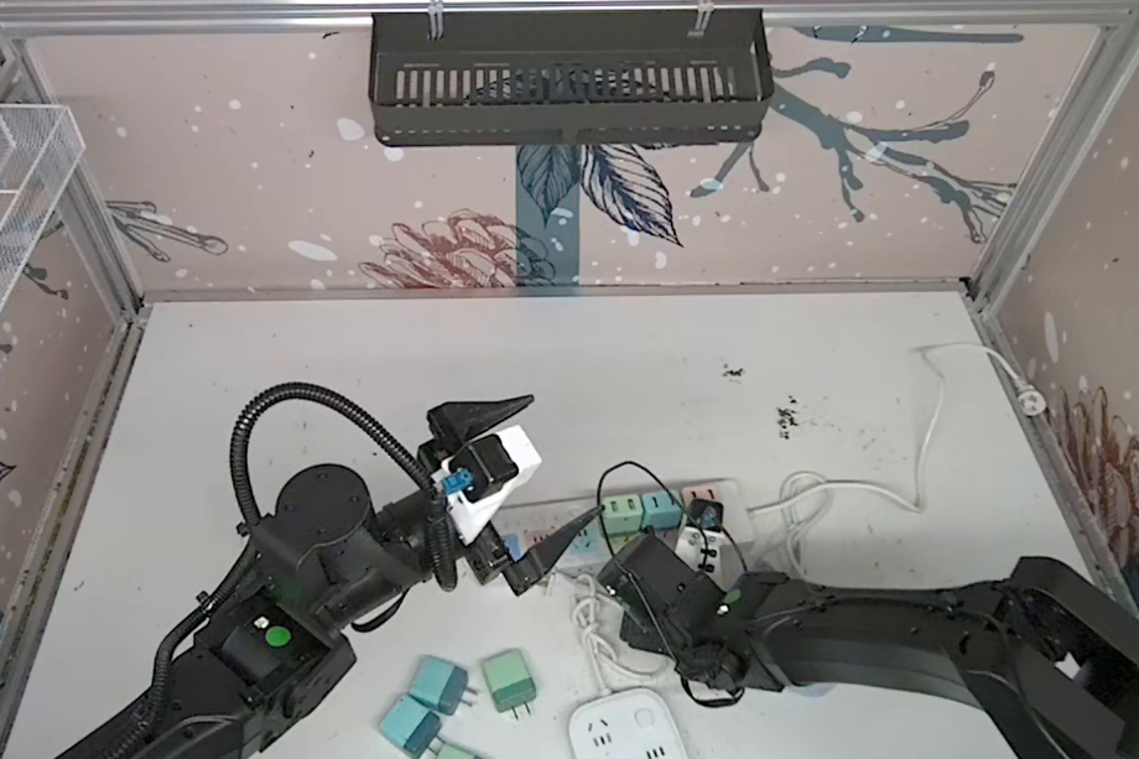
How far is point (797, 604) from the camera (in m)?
0.630
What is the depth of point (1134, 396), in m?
0.970
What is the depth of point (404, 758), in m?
0.845
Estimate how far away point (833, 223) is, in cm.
120.6
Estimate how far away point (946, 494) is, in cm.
102.8
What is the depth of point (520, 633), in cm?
92.7
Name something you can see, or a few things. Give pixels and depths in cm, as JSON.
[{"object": "teal charger plug", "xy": [443, 685], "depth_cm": 86.1}, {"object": "white square socket cube", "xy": [629, 747], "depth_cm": 82.4}, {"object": "teal charger plug", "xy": [412, 727], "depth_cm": 84.0}, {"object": "white power strip cable", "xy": [1031, 401], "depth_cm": 114.4}]
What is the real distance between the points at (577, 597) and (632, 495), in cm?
11.9
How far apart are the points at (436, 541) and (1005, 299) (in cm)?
99.5
